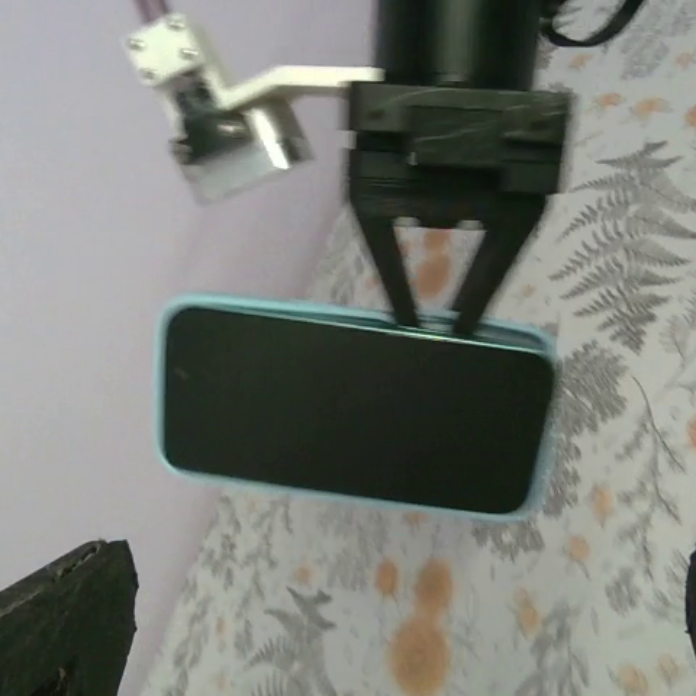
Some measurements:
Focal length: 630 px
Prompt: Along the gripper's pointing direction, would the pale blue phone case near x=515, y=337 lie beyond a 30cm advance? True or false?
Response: False.

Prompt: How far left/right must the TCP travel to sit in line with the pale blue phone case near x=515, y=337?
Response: Right 4.0cm.

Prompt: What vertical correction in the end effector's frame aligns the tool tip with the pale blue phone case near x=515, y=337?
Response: Down 2.3cm.

